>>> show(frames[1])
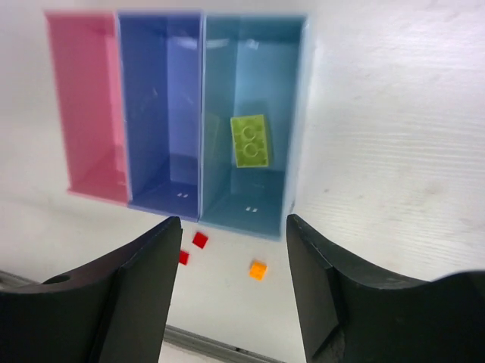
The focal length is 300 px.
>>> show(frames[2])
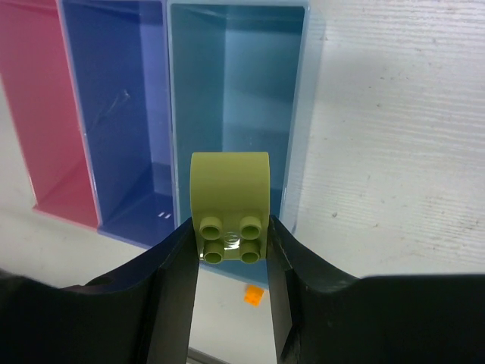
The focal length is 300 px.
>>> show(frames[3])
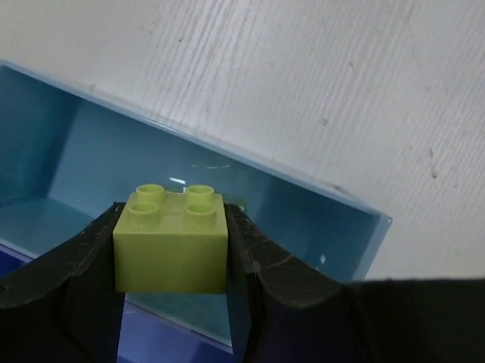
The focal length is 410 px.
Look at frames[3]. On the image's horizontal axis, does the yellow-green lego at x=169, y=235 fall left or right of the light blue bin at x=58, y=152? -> right
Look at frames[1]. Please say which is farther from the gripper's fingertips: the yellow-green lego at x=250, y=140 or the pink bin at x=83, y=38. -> pink bin
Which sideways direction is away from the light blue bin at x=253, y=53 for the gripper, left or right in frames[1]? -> left
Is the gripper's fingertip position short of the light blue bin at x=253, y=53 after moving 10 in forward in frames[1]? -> no
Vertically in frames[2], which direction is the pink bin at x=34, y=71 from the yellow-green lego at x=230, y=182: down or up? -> up
